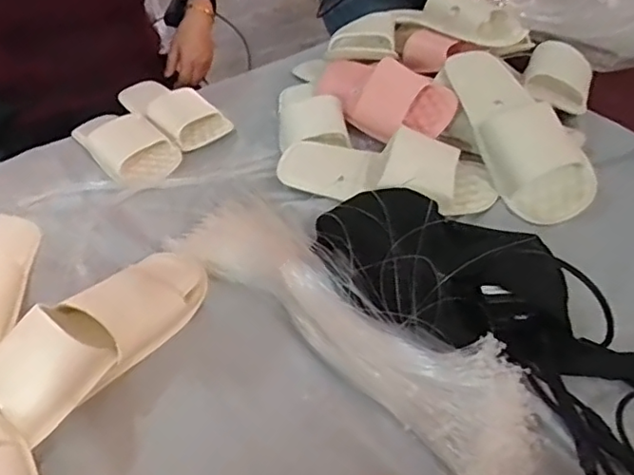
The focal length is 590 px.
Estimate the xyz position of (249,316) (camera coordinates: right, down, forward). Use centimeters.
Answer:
(-7.0, 8.2, 60.8)

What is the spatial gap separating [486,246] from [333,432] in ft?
0.85

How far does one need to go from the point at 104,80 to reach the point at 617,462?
100.5 cm

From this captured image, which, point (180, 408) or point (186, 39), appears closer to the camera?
point (180, 408)

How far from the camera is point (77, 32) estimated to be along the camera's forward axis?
103.3 centimetres

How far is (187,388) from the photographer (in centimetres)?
56.3

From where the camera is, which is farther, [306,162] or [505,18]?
[505,18]

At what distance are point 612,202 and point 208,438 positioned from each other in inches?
20.96

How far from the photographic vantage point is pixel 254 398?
21.42 inches

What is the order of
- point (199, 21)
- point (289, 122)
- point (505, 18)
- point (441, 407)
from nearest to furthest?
point (441, 407) → point (289, 122) → point (505, 18) → point (199, 21)

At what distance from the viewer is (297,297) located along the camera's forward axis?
0.59 metres

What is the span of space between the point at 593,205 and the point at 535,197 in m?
0.07

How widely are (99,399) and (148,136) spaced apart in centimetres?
42.3

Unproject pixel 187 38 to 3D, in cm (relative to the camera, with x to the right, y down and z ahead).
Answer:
(-23.3, -35.8, 105.2)

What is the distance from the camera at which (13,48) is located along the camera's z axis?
1.03m

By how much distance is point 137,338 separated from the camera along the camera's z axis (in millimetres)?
556

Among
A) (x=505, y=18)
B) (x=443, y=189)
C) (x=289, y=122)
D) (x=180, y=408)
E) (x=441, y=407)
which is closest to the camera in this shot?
(x=441, y=407)

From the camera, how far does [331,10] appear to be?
142.7 centimetres

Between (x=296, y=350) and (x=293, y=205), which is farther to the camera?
(x=293, y=205)

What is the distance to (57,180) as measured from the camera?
32.57 inches

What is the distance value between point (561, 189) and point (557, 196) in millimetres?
11

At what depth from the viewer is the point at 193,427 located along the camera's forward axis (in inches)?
20.96

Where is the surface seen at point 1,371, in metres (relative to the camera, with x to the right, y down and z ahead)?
(-0.278, 0.119, 0.510)
